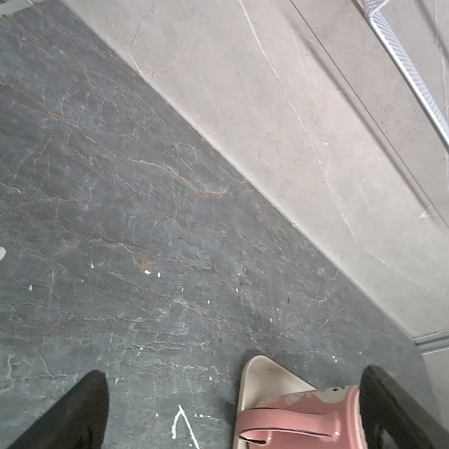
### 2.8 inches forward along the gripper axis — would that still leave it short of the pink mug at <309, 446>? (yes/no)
Yes

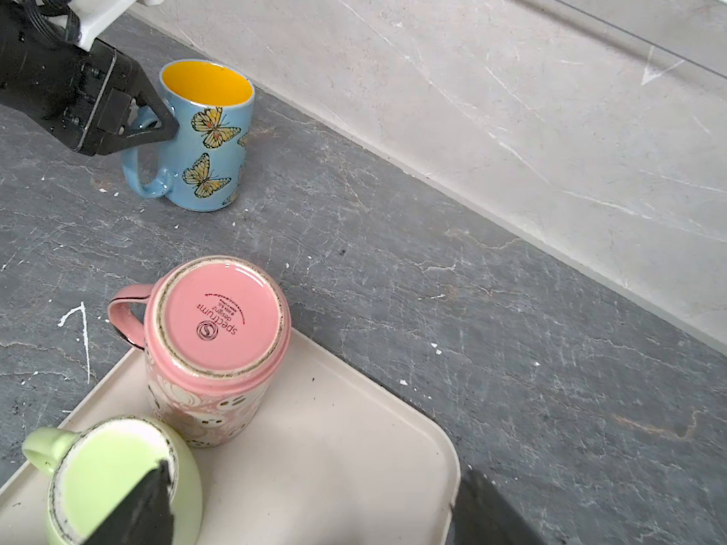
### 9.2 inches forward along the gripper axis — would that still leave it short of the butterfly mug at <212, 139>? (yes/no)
Yes

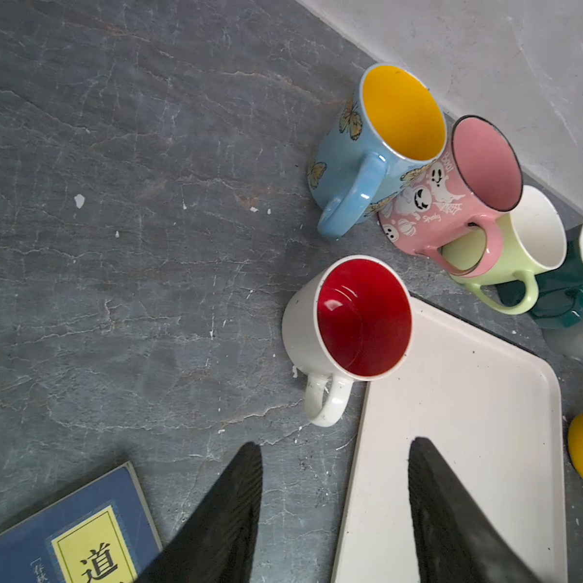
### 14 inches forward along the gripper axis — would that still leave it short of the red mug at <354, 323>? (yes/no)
No

